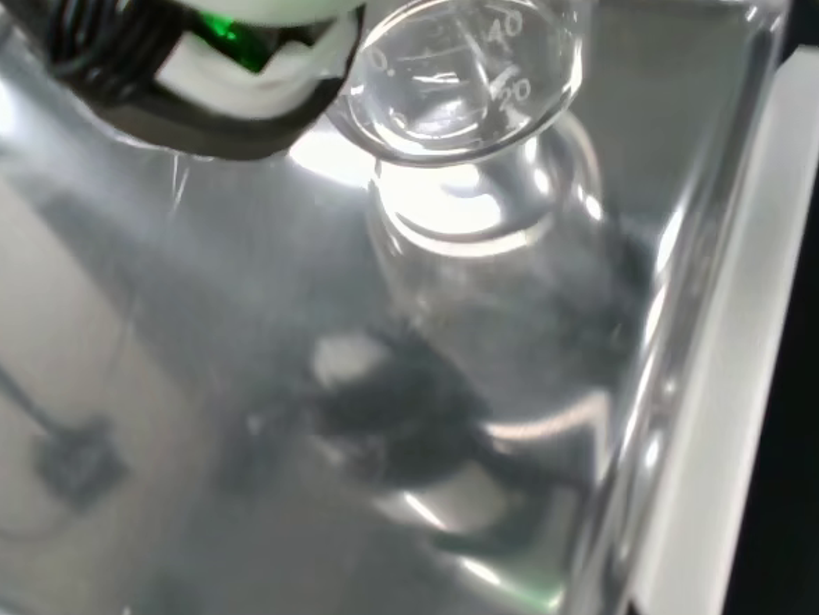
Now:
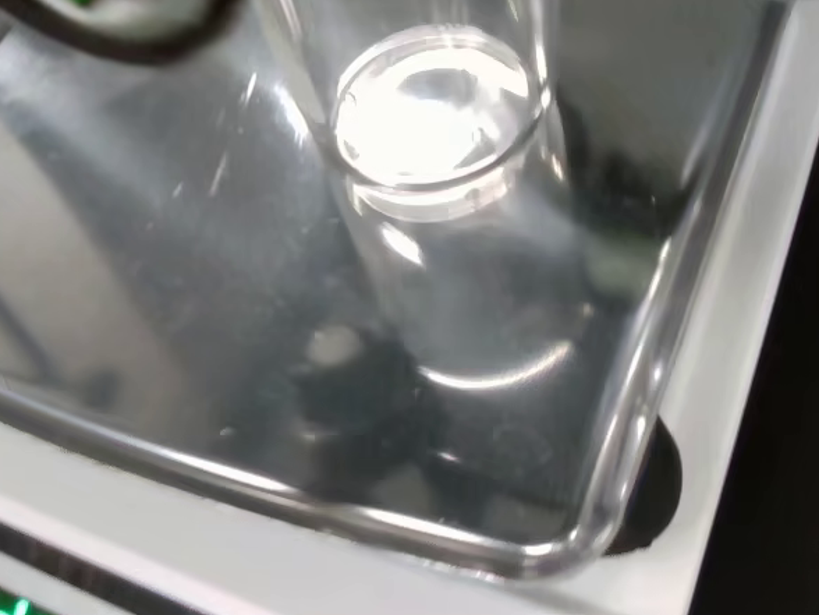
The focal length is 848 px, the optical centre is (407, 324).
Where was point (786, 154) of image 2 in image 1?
[764, 267]
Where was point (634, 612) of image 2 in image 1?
out of view
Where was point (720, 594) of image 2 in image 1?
out of view
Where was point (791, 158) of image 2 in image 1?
[770, 272]
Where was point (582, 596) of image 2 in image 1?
out of view
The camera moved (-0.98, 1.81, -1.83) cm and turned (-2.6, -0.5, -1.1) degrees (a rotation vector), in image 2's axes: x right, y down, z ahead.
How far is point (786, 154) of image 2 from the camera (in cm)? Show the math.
Same point in image 1: (764, 267)
Lens distortion: small
Corrected for the turn = (764, 267) rotated by (2.6, 0.5, 1.1) degrees = (776, 235)
Shift in y = 235 - 154 = 81 px
Pixels from centre = 235 - 324 = -89 px
Depth = (focal length × move down - pixels from centre × move ahead) / shift = (848 × 1.81 - (-89) × (-1.83)) / 81 = (1534.88 - 162.87) / 81 = 1372.01 / 81 = 16.9 cm
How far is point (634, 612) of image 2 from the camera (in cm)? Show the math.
Same point in image 1: out of view, so can't triangulate
Estimated depth ≈ 13.5 cm
